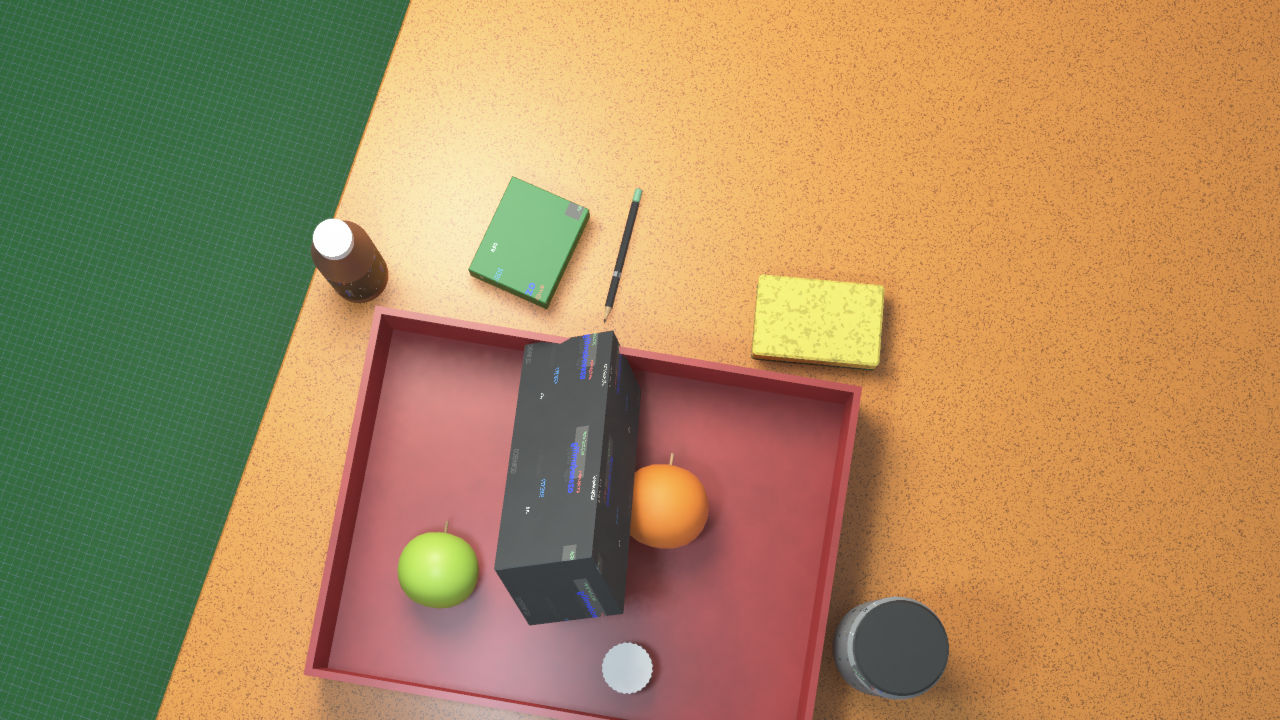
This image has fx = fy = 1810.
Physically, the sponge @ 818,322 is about 0.4 ft in length.
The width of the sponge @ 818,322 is 0.2 ft.
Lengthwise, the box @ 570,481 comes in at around 0.8 ft.
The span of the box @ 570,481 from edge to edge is 0.3 ft.
